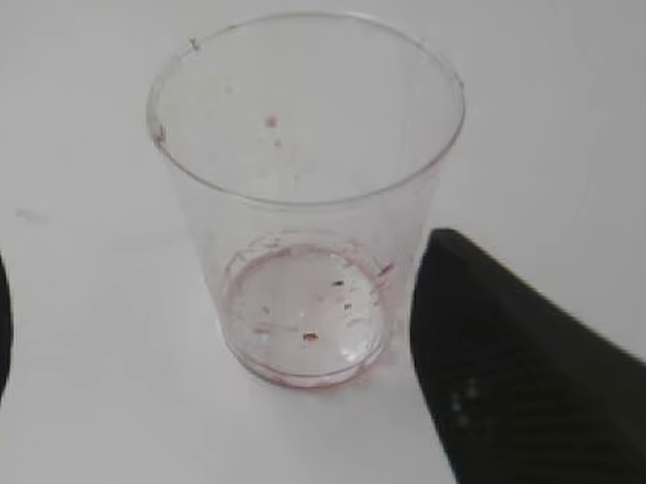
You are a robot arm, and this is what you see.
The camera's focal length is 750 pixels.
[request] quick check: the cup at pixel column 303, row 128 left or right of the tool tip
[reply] Right.
